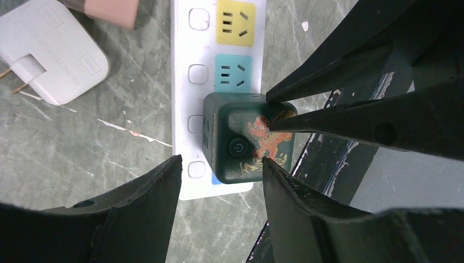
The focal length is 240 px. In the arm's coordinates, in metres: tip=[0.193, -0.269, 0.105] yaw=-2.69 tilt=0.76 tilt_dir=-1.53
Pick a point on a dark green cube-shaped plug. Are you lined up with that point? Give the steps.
Dark green cube-shaped plug: at (239, 139)
Spot straight below the gripper: (219, 158)
Offset right in the image ≈ 0.011 m
Offset up in the image ≈ 0.012 m
Image right, in the arm's axes = (cos(yaw), sin(yaw)) = (cos(-2.69), sin(-2.69)) = (-0.900, -0.436)
Image up, in the arm's axes = (-sin(yaw), cos(yaw)) = (0.436, -0.900)
Move = offset right * image right + offset up * image up = 0.011 * (-0.900, -0.436) + 0.012 * (0.436, -0.900) = (-0.005, -0.016) m
Goal = tip + move = (0.193, -0.269) + (-0.005, -0.016) = (0.188, -0.285) m
Distance to move = sqrt((-0.005)^2 + (-0.016)^2) = 0.017 m
Lined up (within 0.02 m)? 0.017 < 0.02, so yes
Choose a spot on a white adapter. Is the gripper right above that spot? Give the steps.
White adapter: at (52, 54)
Spot straight below the gripper: (219, 158)
Offset right in the image ≈ -0.104 m
Offset up in the image ≈ 0.067 m
Image right, in the arm's axes = (cos(yaw), sin(yaw)) = (cos(-2.69), sin(-2.69)) = (-0.900, -0.436)
Image up, in the arm's axes = (-sin(yaw), cos(yaw)) = (0.436, -0.900)
Move = offset right * image right + offset up * image up = -0.104 * (-0.900, -0.436) + 0.067 * (0.436, -0.900) = (0.123, -0.015) m
Goal = tip + move = (0.193, -0.269) + (0.123, -0.015) = (0.316, -0.284) m
Distance to move = sqrt(0.123^2 + (-0.015)^2) = 0.124 m
Lined up (within 0.02 m)? 0.124 >= 0.02, so no
